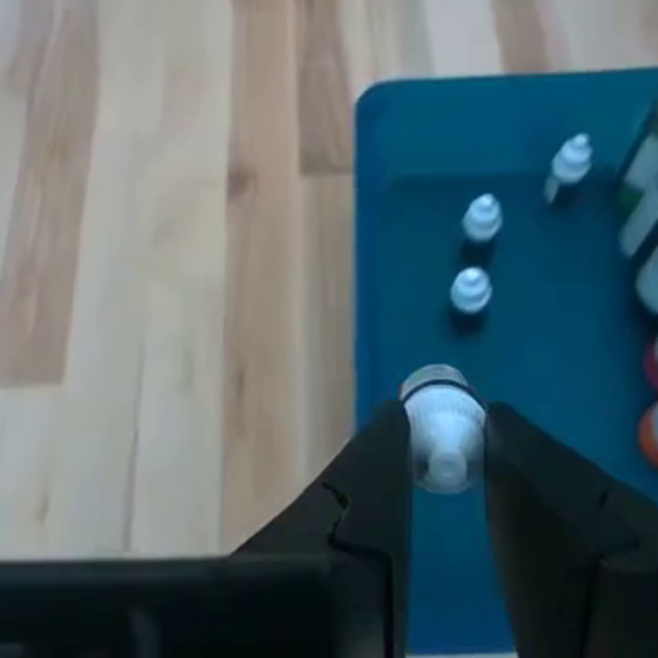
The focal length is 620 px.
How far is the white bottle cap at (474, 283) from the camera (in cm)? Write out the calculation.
True size ≈ 2.3 cm
Opposite edges: (461, 311), (482, 269)
Size in pixels = sqrt((482 - 461)^2 + (311 - 269)^2) = 47 px
Depth = focal length * true size / size in pixels = 620 * 2.3 / 47 = 30.3 cm
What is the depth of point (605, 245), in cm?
33.8
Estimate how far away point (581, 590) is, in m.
0.063
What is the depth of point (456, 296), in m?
0.296
